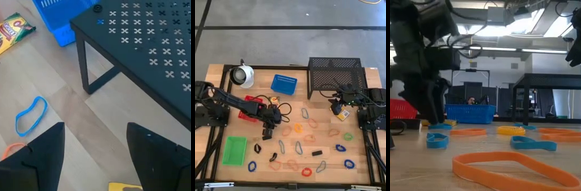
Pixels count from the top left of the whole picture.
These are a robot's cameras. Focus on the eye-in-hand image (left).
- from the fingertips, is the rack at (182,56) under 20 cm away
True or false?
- True
